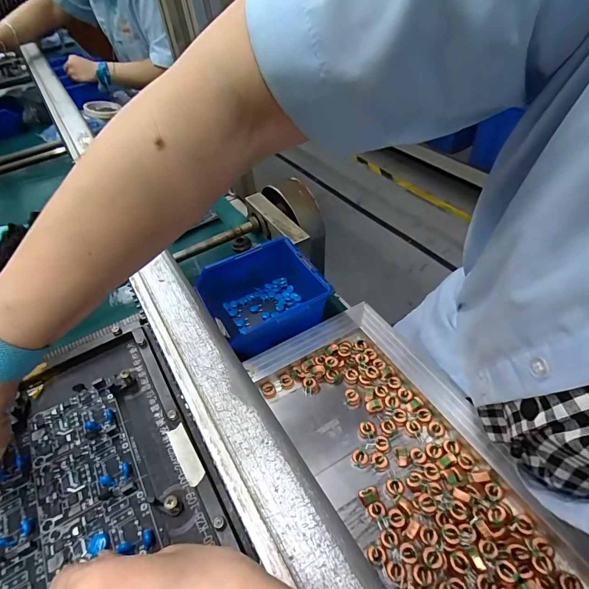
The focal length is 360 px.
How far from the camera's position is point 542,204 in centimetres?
18.5

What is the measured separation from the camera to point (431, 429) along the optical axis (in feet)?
1.122

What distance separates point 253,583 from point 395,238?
4.357 feet

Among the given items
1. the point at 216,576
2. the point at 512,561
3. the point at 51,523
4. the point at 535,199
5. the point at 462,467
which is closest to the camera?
the point at 216,576

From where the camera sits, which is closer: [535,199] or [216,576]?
[216,576]

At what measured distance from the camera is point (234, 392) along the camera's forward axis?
0.852 ft

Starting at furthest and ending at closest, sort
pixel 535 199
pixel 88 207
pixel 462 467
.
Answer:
pixel 462 467 → pixel 535 199 → pixel 88 207

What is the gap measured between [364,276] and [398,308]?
0.169m

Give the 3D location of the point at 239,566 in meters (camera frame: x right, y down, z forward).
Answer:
(-0.023, 0.114, 0.143)

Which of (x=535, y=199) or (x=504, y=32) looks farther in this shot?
(x=535, y=199)

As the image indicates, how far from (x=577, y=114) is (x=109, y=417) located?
32.3 cm

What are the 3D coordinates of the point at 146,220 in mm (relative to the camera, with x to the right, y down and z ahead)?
(-74, -36, 180)

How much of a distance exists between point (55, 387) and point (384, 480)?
29.4 cm

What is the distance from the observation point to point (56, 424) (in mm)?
260

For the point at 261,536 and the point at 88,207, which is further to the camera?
the point at 261,536

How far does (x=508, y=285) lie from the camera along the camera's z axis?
206 mm

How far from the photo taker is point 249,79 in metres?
0.176

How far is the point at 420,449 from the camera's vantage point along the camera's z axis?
329 mm

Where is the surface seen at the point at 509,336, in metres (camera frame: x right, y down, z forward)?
(0.121, 0.025, 0.211)

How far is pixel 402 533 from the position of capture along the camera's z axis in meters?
0.282

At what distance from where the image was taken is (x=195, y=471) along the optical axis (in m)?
0.223

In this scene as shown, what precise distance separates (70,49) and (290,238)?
5.164ft
